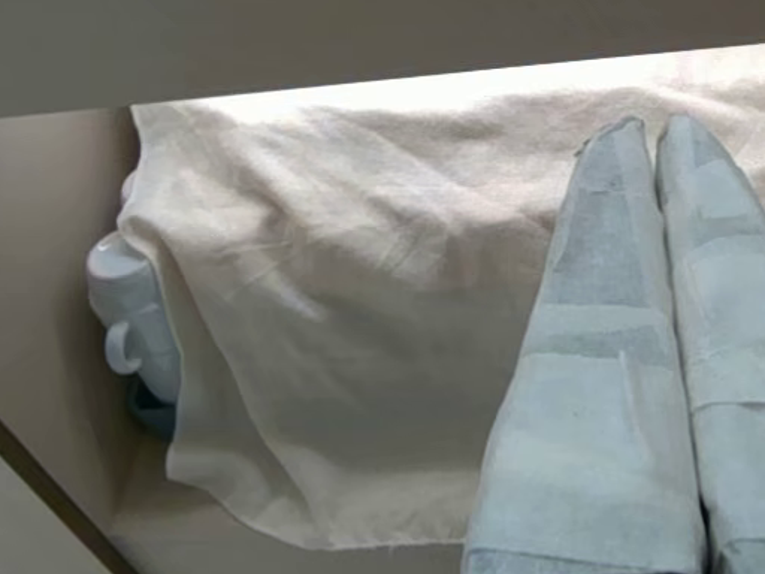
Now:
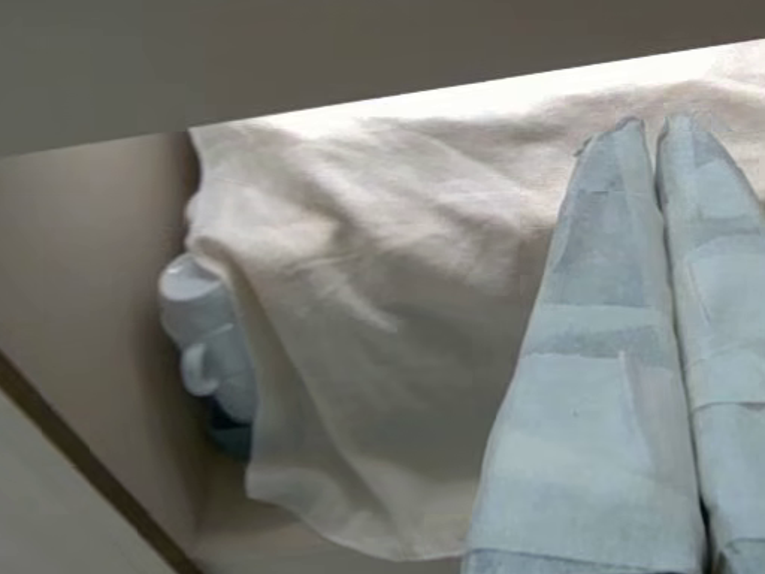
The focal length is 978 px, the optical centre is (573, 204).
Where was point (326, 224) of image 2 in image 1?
[259, 210]
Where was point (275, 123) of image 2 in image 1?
[215, 106]
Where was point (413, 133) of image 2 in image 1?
[351, 124]
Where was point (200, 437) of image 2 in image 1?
[124, 416]
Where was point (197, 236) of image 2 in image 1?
[129, 215]
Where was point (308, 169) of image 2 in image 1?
[244, 154]
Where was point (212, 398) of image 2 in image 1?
[137, 377]
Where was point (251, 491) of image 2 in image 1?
[171, 472]
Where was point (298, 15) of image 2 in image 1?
[205, 3]
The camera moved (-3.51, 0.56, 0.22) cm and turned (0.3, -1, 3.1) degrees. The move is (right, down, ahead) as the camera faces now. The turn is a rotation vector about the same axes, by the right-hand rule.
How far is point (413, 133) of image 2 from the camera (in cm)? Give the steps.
Match in image 1: (351, 124)
Lens distortion: small
Corrected for the turn = (351, 124) rotated by (-0.3, 1, -3.1) degrees = (365, 141)
Parallax in x = 365 - 413 = -48 px
Pixels from centre = 365 - 573 = -208 px
Depth = (focal length * move right - pixels from centre * move ahead) / parallax = (978 * (-3.51) - (-208) * 0.22) / (-48) = (-3432.78 - (-45.76)) / (-48) = -3387.02 / (-48) = 70.6 cm
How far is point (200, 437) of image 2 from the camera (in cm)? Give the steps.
Match in image 1: (124, 416)
Lens distortion: small
Corrected for the turn = (124, 416) rotated by (-0.3, 1, -3.1) degrees = (156, 443)
Parallax in x = 156 - 200 = -44 px
Pixels from centre = 156 - 573 = -417 px
Depth = (focal length * move right - pixels from centre * move ahead) / parallax = (978 * (-3.51) - (-417) * 0.22) / (-44) = (-3432.78 - (-91.74)) / (-44) = -3341.04 / (-44) = 75.9 cm
